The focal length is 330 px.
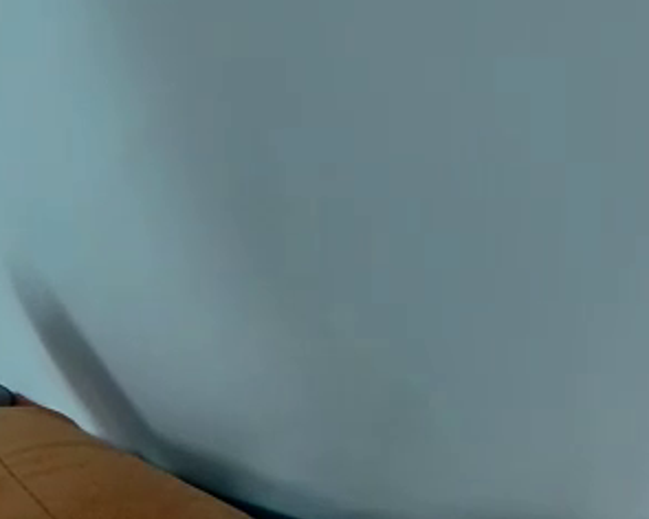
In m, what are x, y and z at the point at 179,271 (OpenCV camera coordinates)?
(-0.072, 0.003, 0.164)

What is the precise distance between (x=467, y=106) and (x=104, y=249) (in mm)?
190

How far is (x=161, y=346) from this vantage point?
18.7 cm

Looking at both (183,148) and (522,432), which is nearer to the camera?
(522,432)

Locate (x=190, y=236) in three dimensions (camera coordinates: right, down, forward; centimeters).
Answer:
(-6.1, -1.3, 15.5)

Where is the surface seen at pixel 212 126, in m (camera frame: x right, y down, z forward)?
(-0.044, -0.054, 0.136)

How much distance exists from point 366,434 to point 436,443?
36 millimetres

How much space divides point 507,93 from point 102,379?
11.93 inches

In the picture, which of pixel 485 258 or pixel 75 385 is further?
pixel 75 385

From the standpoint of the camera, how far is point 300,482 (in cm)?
17.9

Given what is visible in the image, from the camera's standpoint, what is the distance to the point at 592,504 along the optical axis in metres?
0.107

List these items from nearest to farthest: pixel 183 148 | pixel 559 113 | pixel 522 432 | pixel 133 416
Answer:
pixel 559 113 < pixel 522 432 < pixel 183 148 < pixel 133 416

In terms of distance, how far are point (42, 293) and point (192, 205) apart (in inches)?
7.31

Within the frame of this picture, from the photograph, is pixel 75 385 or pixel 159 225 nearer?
pixel 159 225

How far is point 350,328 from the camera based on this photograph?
0.449ft

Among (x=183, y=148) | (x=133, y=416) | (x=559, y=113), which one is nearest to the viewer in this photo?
(x=559, y=113)

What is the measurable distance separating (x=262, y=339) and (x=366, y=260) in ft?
0.216

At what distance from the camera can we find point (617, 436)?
0.099 meters

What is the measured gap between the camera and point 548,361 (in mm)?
107

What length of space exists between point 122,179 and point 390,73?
0.132 m

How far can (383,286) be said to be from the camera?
0.415ft

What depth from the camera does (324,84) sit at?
0.382 feet

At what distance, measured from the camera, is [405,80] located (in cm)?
10.7
